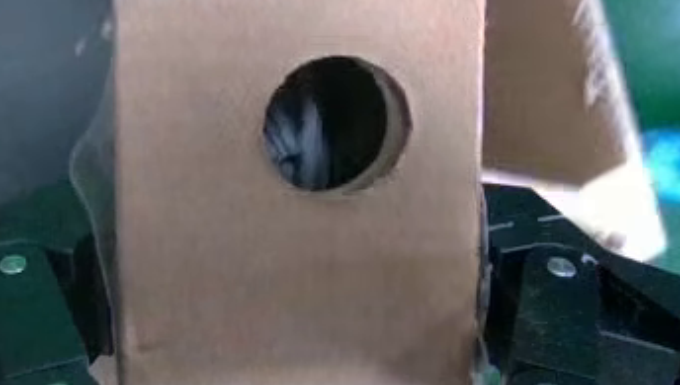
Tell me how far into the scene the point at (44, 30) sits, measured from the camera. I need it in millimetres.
526mm
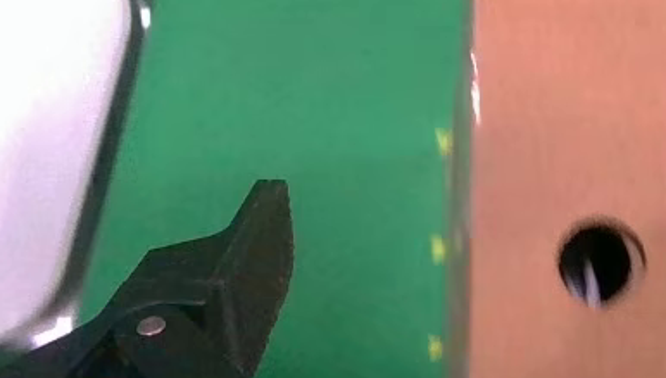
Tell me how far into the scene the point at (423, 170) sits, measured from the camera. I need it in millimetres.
415mm
